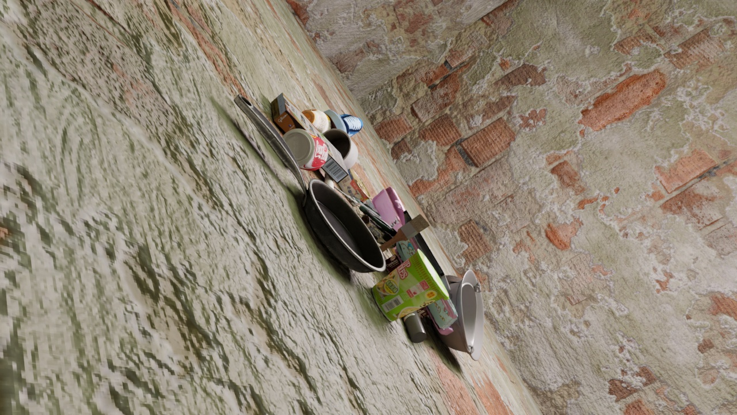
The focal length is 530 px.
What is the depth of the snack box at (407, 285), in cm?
113.9
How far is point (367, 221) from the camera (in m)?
1.169
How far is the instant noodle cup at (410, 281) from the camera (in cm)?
91.8
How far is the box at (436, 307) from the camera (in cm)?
111.5
